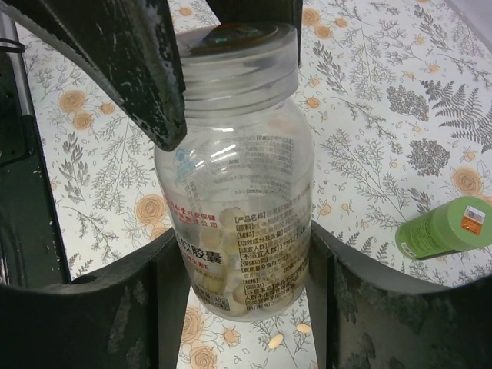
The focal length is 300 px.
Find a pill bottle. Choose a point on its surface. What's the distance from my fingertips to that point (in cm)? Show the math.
Where the fingertips would meet: at (245, 227), depth ≈ 14.9 cm
Pill bottle: at (236, 180), depth ≈ 8.4 cm
Forward = object depth - fingertip depth = 8.4 - 14.9 = -6.5 cm
Right of the fingertips ≈ -0.2 cm
Down from the fingertips ≈ -2.1 cm
Total distance = √(forward² + right² + down²) = √((-6.5)² + (-0.2)² + (-2.1)²) = 6.8 cm
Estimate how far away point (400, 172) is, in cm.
41.2
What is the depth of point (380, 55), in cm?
48.4
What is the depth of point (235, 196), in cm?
8.5
